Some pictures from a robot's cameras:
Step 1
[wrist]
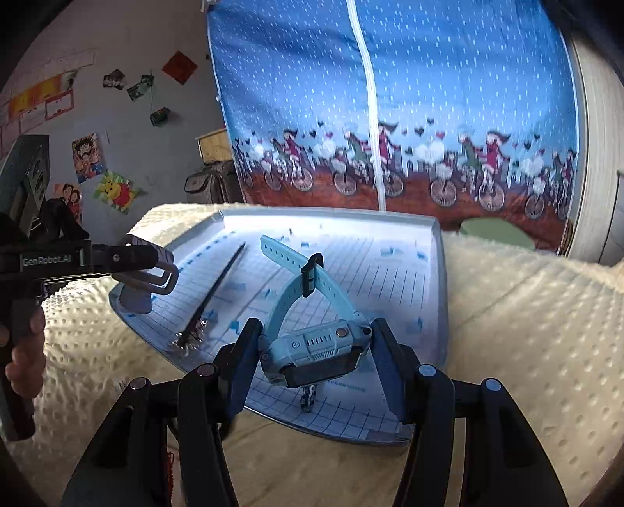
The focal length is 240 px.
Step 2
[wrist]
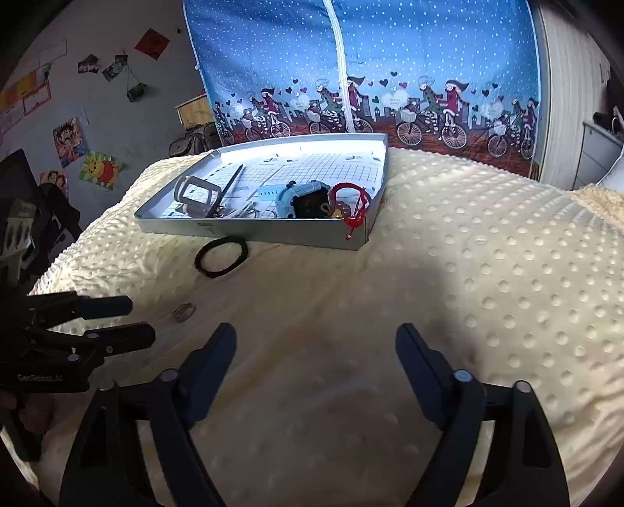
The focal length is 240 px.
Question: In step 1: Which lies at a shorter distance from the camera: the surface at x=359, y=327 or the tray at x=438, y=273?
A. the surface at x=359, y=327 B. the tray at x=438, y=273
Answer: A

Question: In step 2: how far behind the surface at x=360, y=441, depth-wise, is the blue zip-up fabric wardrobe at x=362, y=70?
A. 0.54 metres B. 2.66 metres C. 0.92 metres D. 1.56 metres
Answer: A

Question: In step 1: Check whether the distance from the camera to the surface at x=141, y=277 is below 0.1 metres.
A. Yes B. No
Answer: B

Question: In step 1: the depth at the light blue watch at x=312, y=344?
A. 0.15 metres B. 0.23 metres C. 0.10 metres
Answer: C

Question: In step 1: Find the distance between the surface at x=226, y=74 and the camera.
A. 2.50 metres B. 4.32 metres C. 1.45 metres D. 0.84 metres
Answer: D

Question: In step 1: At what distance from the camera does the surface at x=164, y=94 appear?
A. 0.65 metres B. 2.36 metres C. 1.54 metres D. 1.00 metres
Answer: C

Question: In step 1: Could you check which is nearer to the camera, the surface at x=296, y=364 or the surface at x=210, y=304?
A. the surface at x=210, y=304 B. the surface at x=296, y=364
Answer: B

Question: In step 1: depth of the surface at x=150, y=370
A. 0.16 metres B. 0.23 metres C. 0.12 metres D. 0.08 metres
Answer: A

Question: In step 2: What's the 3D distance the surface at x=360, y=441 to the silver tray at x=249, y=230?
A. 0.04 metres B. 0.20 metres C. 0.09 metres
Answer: B

